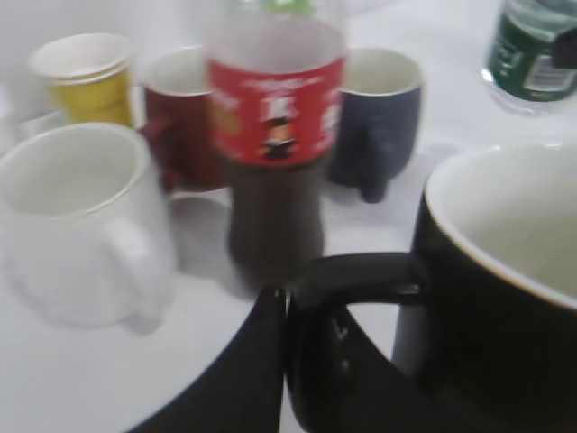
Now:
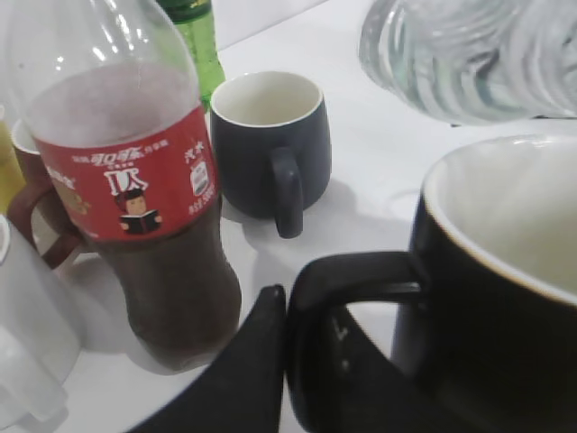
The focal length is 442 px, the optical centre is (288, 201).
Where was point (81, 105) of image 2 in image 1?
[257, 37]
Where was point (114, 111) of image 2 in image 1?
[284, 45]
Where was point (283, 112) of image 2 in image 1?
[375, 88]
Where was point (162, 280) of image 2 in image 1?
[276, 209]
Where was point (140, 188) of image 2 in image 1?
[288, 117]
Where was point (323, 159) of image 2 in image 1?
[411, 135]
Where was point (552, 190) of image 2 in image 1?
out of view
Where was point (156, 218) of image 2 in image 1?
[289, 148]
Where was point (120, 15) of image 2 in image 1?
out of view
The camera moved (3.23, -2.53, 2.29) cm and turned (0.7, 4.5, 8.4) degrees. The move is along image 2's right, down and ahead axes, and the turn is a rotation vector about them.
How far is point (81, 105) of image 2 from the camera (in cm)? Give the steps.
Match in image 1: (257, 37)
Lens distortion: small
Corrected for the turn = (257, 37) rotated by (-0.7, -4.5, -8.4) degrees = (199, 50)
Disparity in x = 199 - 81 = 118 px
Pixels from centre = 199 - 288 = -89 px
Depth = (focal length * move right - pixels from centre * move ahead) / disparity = (442 * 3.23 - (-89) * 2.29) / 118 = (1427.66 - (-203.81)) / 118 = 1631.47 / 118 = 13.8 cm
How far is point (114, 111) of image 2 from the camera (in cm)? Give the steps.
Match in image 1: (284, 45)
Lens distortion: small
Corrected for the turn = (284, 45) rotated by (-0.7, -4.5, -8.4) degrees = (227, 55)
Disparity in x = 227 - 114 = 113 px
Pixels from centre = 227 - 288 = -61 px
Depth = (focal length * move right - pixels from centre * move ahead) / disparity = (442 * 3.23 - (-61) * 2.29) / 113 = (1427.66 - (-139.69)) / 113 = 1567.35 / 113 = 13.9 cm
